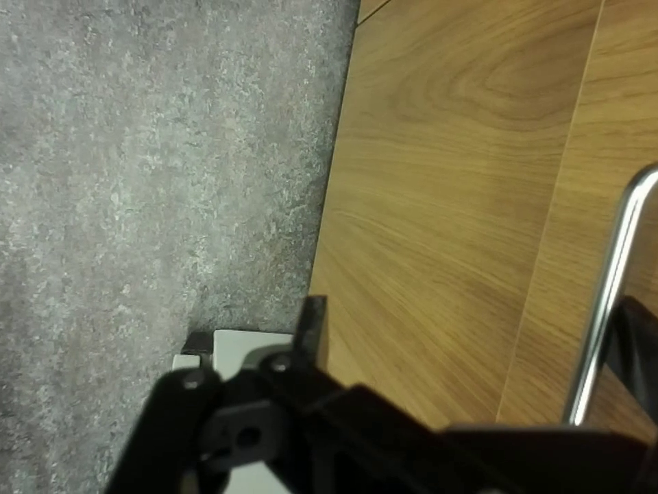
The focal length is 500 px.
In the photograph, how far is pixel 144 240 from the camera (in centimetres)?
88.5

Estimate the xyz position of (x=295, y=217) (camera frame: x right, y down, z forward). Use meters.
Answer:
(-0.059, -0.053, 0.924)

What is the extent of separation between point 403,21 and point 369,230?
0.738 ft

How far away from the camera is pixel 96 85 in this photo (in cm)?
82.2

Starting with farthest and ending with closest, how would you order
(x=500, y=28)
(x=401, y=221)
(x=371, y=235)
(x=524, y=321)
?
1. (x=371, y=235)
2. (x=401, y=221)
3. (x=500, y=28)
4. (x=524, y=321)

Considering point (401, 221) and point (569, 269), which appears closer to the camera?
point (569, 269)

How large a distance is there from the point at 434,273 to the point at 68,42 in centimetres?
72.2

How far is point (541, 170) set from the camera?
0.26m

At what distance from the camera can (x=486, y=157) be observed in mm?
324

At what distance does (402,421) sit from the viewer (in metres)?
0.09

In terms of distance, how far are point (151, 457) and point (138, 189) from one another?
2.752ft

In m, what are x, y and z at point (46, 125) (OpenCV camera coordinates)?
(-0.442, -0.191, 0.823)

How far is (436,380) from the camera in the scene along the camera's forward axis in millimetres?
353

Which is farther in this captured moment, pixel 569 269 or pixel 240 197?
pixel 240 197

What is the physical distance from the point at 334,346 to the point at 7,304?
0.59 meters

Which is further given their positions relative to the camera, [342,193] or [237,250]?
[237,250]

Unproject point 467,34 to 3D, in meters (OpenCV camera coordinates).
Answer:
(0.105, -0.160, 0.372)

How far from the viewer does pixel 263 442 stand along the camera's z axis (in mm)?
117

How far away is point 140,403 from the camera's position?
0.95 meters

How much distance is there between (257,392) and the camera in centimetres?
11.3

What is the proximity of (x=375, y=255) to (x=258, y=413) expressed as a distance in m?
0.41

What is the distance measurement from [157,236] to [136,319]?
154 mm

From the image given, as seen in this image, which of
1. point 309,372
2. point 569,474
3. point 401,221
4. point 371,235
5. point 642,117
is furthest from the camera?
point 371,235
